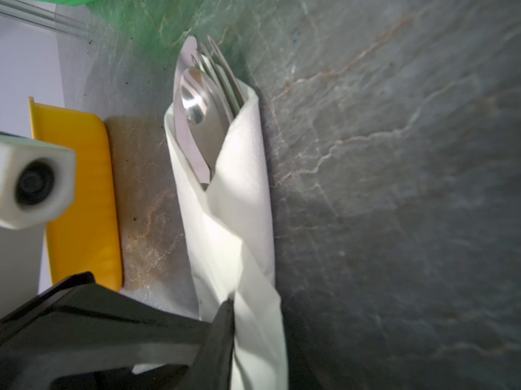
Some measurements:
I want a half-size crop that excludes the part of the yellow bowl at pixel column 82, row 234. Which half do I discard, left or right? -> Left
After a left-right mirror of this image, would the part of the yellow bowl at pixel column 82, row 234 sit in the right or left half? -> Right
